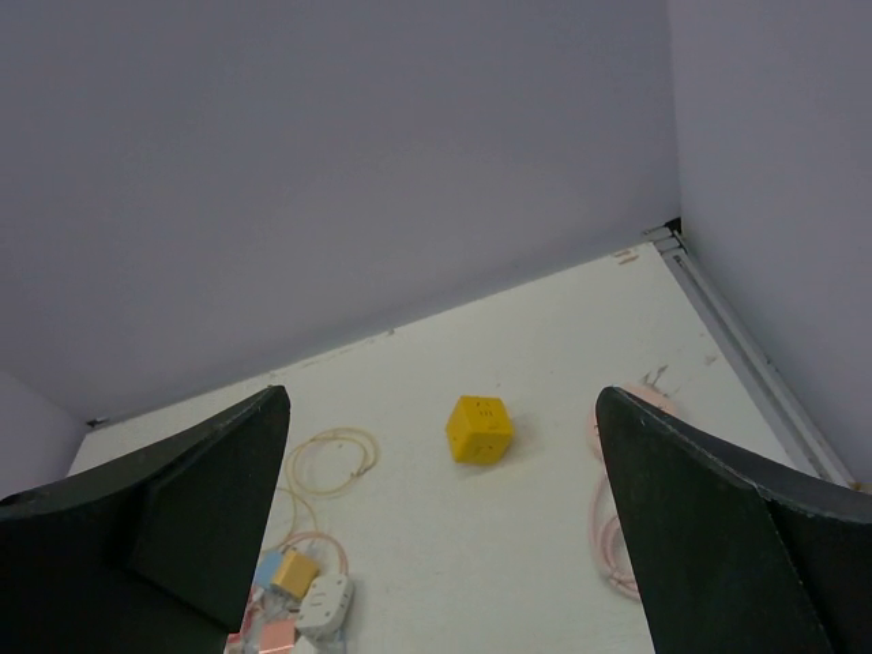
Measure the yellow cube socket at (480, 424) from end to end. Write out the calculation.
Physical span ~ 8.5 cm
Edge pixels: (480, 397), (480, 465)
Span in the image = 465 - 397 = 68 px
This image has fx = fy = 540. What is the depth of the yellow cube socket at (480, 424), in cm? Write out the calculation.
Distance from the camera = focal length * physical span / span in the image = 540 * 8.5 / 68 = 67.5 cm
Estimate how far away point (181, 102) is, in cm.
67.2
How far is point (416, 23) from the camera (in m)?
0.64
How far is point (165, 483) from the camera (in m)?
0.09
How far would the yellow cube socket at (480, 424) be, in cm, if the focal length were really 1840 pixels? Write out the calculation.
Distance from the camera = focal length * physical span / span in the image = 1840 * 8.5 / 68 = 230.0 cm
